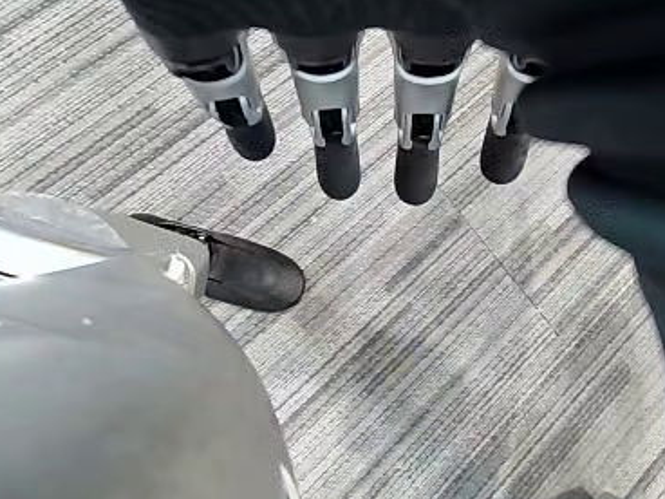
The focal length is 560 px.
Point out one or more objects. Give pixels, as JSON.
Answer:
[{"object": "striped grey floor", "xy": [26, 29]}]

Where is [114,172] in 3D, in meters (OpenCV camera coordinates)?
(-0.201, -0.072, 0.558)

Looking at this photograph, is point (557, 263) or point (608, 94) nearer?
point (608, 94)

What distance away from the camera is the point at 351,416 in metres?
0.546

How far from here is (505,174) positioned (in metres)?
0.189

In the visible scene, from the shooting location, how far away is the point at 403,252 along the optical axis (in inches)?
22.42

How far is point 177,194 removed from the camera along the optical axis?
21.93 inches

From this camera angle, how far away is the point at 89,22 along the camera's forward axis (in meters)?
0.574

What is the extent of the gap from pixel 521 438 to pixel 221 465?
502mm

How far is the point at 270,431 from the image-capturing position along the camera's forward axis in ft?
0.587

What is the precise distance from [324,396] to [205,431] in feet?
1.329

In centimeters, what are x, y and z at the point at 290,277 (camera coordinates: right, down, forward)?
(-3.9, 2.6, 53.6)

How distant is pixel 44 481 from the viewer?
115 millimetres

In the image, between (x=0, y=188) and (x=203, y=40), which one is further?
(x=0, y=188)

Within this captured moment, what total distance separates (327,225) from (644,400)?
0.406 meters

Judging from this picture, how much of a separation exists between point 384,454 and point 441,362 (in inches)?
4.20

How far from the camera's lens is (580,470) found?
577 millimetres

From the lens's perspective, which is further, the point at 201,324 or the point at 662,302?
the point at 201,324
